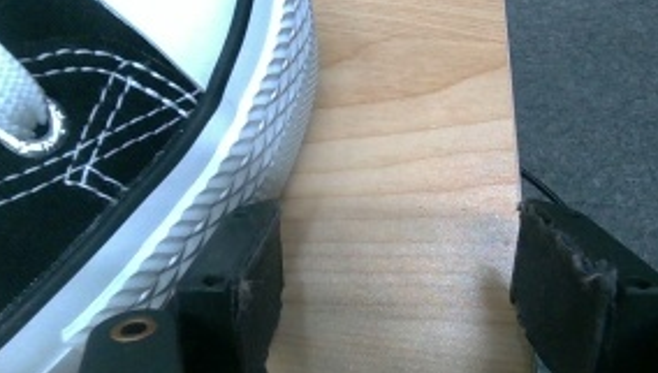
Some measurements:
How far is point (640, 147) from me, looking through this camera? Round it. -> 31 inches.
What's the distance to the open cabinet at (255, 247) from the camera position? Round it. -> I'd need a view that shows the open cabinet, and this one doesn't.
